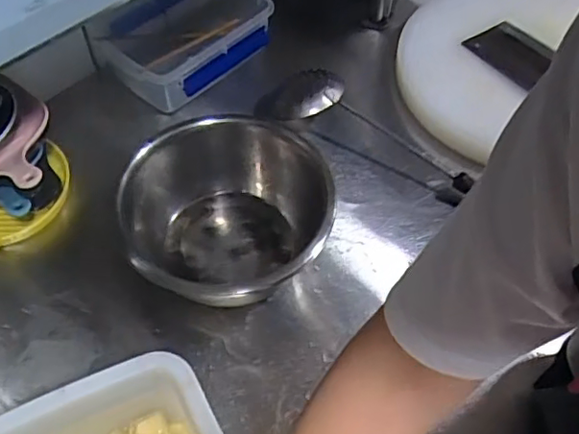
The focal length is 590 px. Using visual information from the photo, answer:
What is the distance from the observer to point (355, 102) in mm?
872

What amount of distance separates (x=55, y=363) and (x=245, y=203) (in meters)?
0.314

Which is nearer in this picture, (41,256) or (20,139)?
(20,139)

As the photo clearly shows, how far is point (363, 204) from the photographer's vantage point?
0.810 meters

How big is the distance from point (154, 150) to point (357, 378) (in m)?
0.451

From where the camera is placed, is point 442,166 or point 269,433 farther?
point 442,166

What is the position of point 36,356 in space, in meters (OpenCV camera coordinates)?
(-0.292, 0.162, 0.668)

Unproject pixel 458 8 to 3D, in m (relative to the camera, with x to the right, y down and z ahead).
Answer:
(0.274, -0.339, 0.966)

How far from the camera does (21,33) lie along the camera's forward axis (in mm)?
517

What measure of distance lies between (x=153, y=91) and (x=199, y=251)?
275 millimetres

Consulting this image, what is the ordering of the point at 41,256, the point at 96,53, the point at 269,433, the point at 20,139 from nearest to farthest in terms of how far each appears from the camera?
the point at 269,433 → the point at 20,139 → the point at 41,256 → the point at 96,53

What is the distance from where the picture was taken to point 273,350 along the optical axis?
68.2cm

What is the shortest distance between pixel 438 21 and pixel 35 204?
650mm

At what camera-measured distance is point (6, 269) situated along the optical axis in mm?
744

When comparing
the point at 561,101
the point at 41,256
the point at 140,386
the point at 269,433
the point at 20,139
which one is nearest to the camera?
the point at 561,101

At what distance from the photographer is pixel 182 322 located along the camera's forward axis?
70.0 centimetres

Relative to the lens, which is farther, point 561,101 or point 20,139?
point 20,139

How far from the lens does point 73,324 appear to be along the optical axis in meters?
0.696

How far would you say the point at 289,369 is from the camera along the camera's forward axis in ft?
2.197

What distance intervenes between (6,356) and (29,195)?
0.614 feet

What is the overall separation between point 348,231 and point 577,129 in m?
0.537

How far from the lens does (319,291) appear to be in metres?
0.724

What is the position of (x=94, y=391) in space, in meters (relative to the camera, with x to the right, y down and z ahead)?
(-0.175, 0.157, 0.521)
